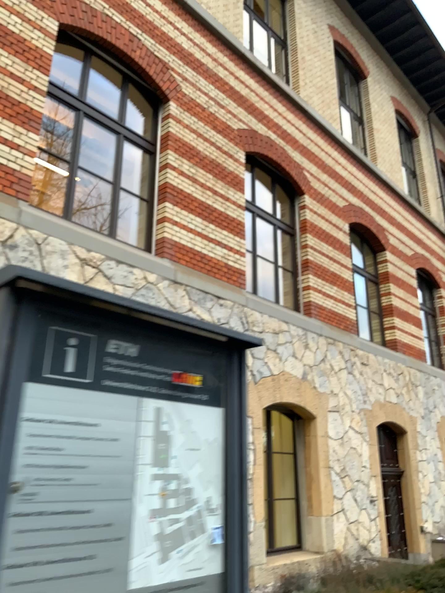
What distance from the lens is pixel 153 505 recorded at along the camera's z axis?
5.44 feet

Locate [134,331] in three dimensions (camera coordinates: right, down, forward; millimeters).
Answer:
(-313, 147, 1783)

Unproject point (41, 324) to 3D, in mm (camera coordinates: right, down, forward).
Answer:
(-544, 103, 1503)

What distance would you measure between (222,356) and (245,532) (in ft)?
2.22

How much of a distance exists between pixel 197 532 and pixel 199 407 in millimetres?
438

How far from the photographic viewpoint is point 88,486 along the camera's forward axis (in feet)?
4.92

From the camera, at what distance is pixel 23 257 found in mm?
4562

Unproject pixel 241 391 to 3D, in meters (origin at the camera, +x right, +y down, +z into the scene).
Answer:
(0.08, 0.42, 2.07)

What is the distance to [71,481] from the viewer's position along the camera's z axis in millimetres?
1467

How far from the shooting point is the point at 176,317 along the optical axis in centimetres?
183

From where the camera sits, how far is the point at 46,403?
1.47 meters

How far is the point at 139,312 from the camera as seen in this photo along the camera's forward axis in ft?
5.70

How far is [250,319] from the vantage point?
2.24 meters

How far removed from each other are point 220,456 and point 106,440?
0.54 meters

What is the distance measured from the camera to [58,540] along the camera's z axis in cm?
139
